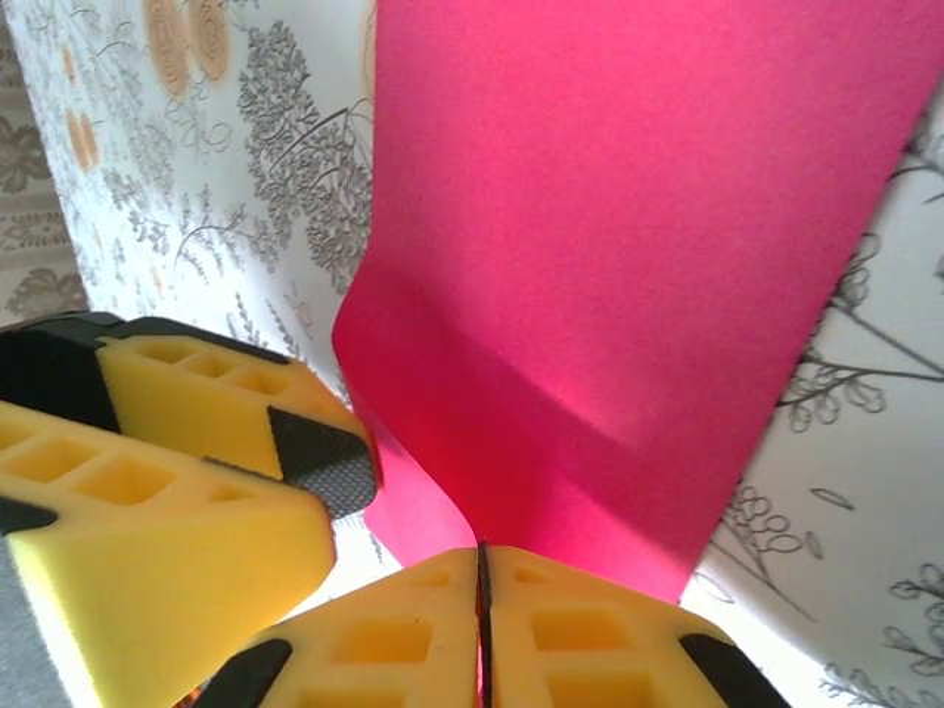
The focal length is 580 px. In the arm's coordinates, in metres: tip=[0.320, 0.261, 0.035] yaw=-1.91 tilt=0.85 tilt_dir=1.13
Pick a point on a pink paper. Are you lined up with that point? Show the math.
Pink paper: pixel (627, 191)
Where the gripper would land if lowered straight down: (577, 511)
Gap right in the picture ≈ 0.007 m
Gap up in the picture ≈ 0.059 m
Picture right, in the arm's axes = (cos(yaw), sin(yaw)) = (cos(-1.91), sin(-1.91)) = (-0.333, -0.943)
Picture up, in the arm's axes = (-sin(yaw), cos(yaw)) = (0.943, -0.333)
Move = gap right × picture right + gap up × picture up = 0.007 × (-0.333, -0.943) + 0.059 × (0.943, -0.333) = (0.053, -0.026) m
Target = tip + move = (0.320, 0.261) + (0.053, -0.026) = (0.373, 0.235) m
Length of the move = √(0.053² + (-0.026)²) = 0.059 m
Lined up (within 0.02 m)? 0.059 ≥ 0.02, so no
